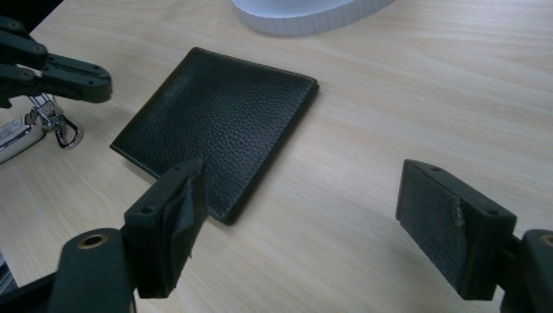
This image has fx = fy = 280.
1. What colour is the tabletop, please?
Light wood or beige
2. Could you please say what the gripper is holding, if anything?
It isn't holding anything
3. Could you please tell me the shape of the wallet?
Roughly square and flat
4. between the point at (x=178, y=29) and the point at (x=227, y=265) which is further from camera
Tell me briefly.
The point at (x=178, y=29), I'd say.
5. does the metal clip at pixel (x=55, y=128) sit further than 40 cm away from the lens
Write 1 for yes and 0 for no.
0
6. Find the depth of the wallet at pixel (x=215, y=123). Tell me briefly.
18.5 cm or so.
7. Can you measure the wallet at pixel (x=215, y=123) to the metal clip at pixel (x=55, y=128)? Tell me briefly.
Somewhere around 19.2 cm.
